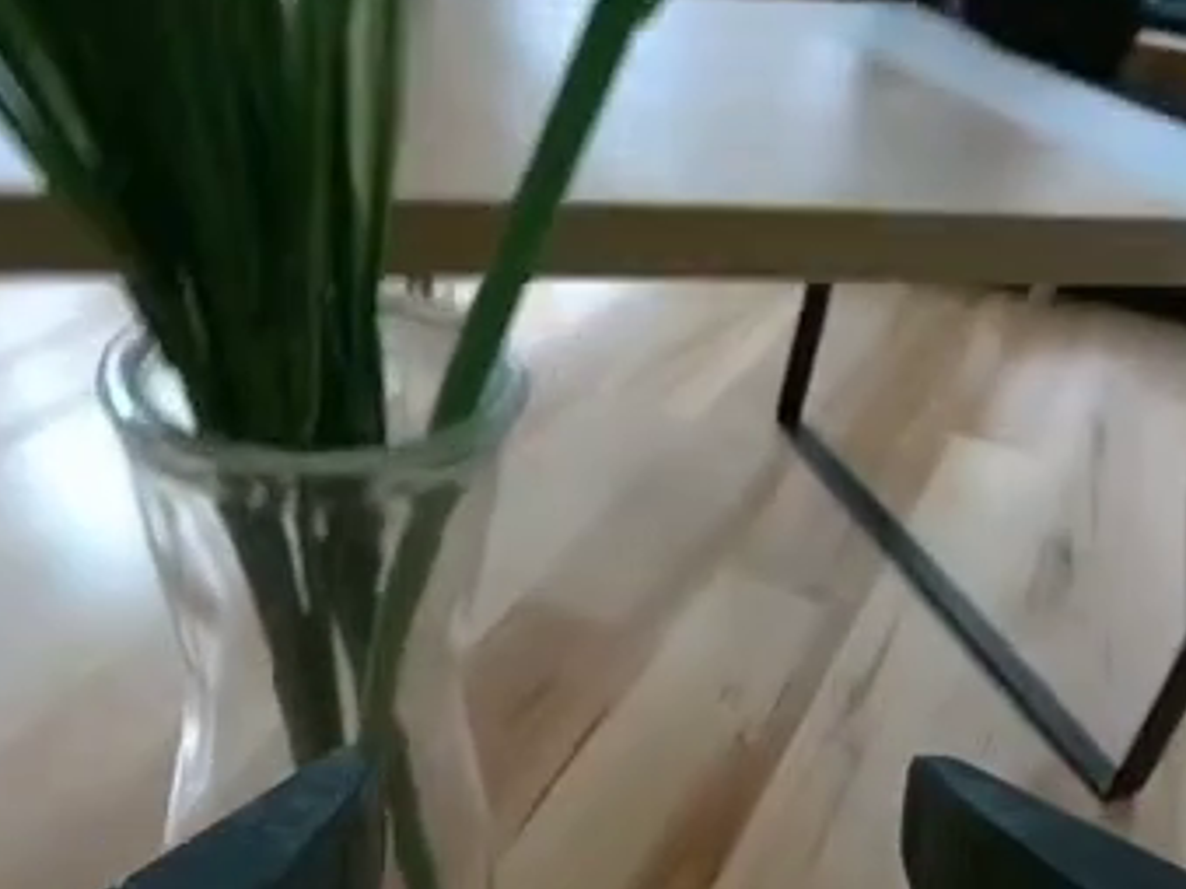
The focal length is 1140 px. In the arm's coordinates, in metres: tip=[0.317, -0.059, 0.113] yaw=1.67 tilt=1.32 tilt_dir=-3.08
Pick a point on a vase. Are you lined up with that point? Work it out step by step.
Vase: pixel (316, 547)
Spot straight below the gripper: below the image
Offset right in the image: about -0.040 m
Offset up in the image: about 0.034 m
Image right, in the arm's axes = (cos(yaw), sin(yaw)) = (cos(1.67), sin(1.67)) = (-0.099, 0.995)
Image up, in the arm's axes = (-sin(yaw), cos(yaw)) = (-0.995, -0.099)
Move = offset right * image right + offset up * image up = -0.040 * (-0.099, 0.995) + 0.034 * (-0.995, -0.099) = (-0.030, -0.043) m
Goal = tip + move = (0.317, -0.059) + (-0.030, -0.043) = (0.287, -0.102) m
Length of the move = sqrt((-0.030)^2 + (-0.043)^2) = 0.052 m
Lined up (within 0.02 m)? 0.052 >= 0.02, so no
